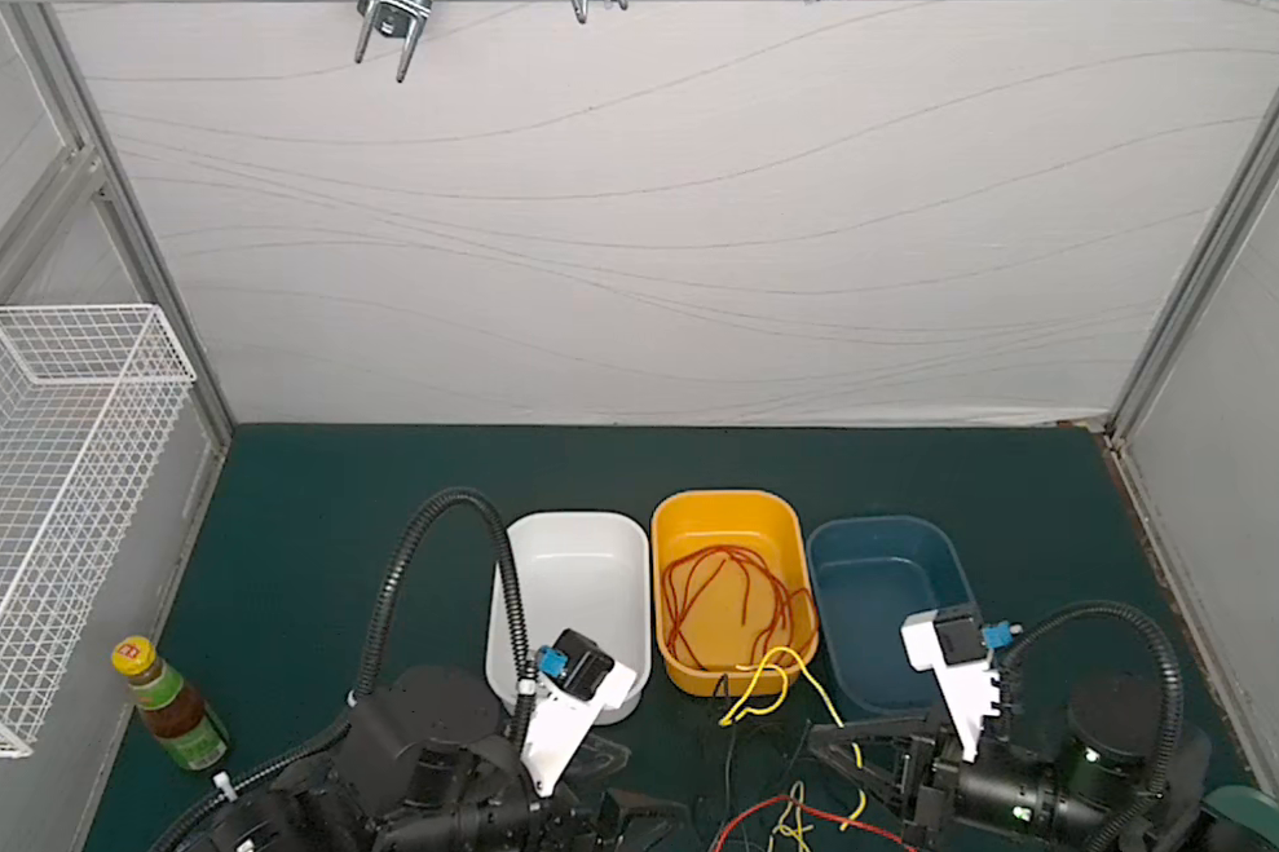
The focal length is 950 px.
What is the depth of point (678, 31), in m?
0.875
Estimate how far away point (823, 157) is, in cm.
97.2
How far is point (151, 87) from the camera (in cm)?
91.8
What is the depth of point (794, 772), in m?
0.941
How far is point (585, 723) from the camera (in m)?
0.563
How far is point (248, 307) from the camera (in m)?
1.111
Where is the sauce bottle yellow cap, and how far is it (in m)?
(170, 711), 0.840 m
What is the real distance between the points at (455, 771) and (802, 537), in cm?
62.4
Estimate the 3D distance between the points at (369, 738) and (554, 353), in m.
0.760
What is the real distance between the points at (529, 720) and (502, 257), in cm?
67.9
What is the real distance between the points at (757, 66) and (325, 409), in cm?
68.9
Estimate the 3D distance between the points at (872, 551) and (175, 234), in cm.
85.4
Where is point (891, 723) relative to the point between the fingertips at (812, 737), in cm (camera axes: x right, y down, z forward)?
4.8, -1.6, -2.6
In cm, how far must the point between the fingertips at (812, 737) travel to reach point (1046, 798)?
15.4
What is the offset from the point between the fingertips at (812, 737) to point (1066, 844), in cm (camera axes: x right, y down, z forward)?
13.6, 4.3, -9.0
